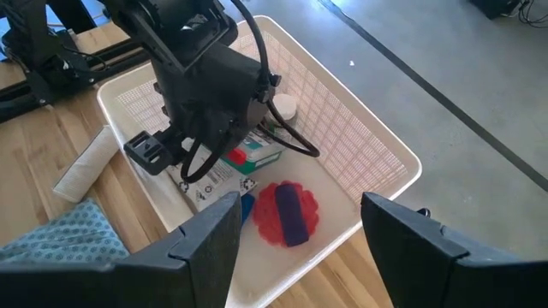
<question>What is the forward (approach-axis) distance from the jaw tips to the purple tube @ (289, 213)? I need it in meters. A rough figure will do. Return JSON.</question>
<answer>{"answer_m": 0.33}</answer>
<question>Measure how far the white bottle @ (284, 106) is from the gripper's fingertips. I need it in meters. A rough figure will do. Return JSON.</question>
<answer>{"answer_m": 0.42}</answer>
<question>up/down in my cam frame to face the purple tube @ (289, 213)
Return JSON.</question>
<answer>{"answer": "down"}</answer>
